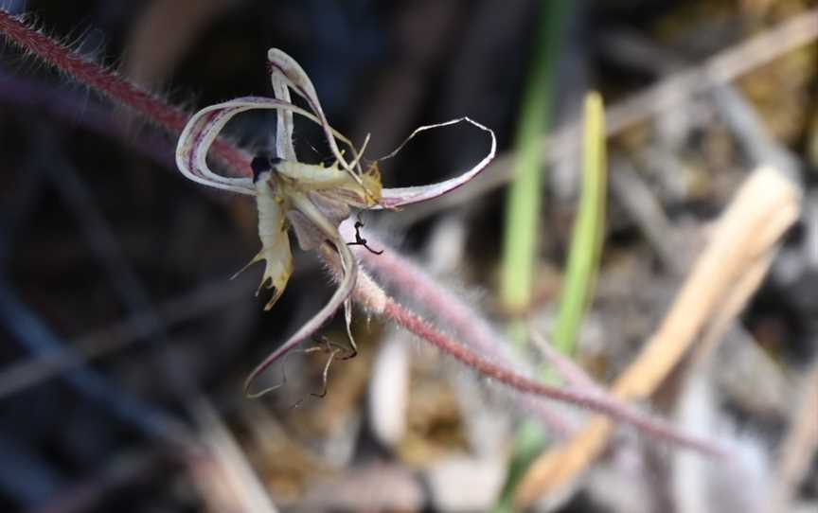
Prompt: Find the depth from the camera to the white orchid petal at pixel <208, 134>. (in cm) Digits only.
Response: 12.5

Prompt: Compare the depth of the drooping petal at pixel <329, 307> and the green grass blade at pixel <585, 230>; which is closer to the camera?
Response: drooping petal

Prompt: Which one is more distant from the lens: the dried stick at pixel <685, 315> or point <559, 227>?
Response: point <559, 227>

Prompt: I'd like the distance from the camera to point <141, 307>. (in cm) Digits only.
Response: 21.9

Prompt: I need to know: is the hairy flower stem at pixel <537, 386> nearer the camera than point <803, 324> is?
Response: yes

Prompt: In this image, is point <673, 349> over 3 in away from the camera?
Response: yes

